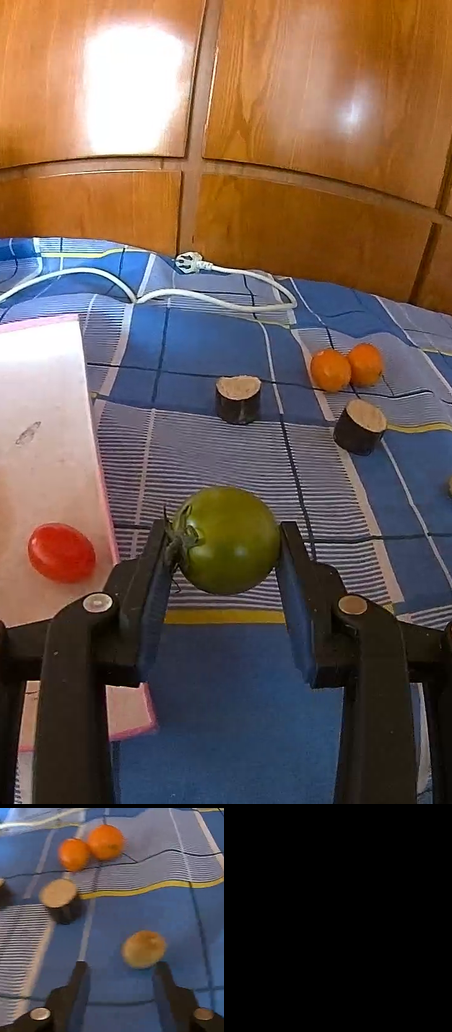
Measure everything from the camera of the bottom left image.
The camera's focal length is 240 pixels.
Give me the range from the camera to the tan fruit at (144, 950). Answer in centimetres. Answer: 15.7 cm
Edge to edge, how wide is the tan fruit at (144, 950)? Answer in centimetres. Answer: 3.1 cm
